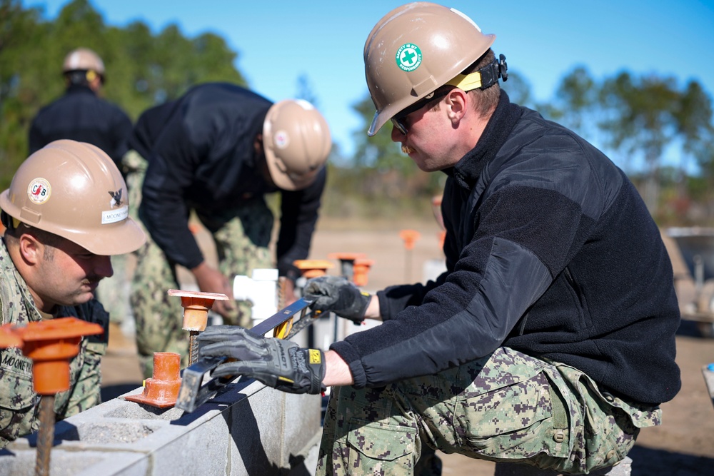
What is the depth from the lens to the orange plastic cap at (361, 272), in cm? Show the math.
Edge pixels: (365, 258), (358, 286)
Real size parallel to the image plane ≈ 20.4 cm
Apparent size = sqrt((365 - 358)^2 + (286 - 258)^2) = 29 px
Focal length ≈ 700 px
Distance = focal length * real size / apparent size = 700 * 20.4 / 29 = 492.4 cm
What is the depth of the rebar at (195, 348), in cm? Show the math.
Edge pixels: (194, 331), (191, 365)
Real size parallel to the image plane ≈ 13.3 cm
Apparent size = sqrt((194 - 191)^2 + (365 - 331)^2) = 34 px
Distance = focal length * real size / apparent size = 700 * 13.3 / 34 = 273.8 cm
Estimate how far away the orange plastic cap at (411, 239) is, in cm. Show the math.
Edge pixels: (409, 229), (409, 250)
Real size parallel to the image plane ≈ 22.8 cm
Apparent size = 250 - 229 = 21 px
Distance = focal length * real size / apparent size = 700 * 22.8 / 21 = 760.0 cm
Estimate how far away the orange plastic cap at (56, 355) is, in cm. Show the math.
Edge pixels: (12, 330), (104, 330)
Real size parallel to the image plane ≈ 23.3 cm
Apparent size = 104 - 12 = 92 px
Distance = focal length * real size / apparent size = 700 * 23.3 / 92 = 177.3 cm
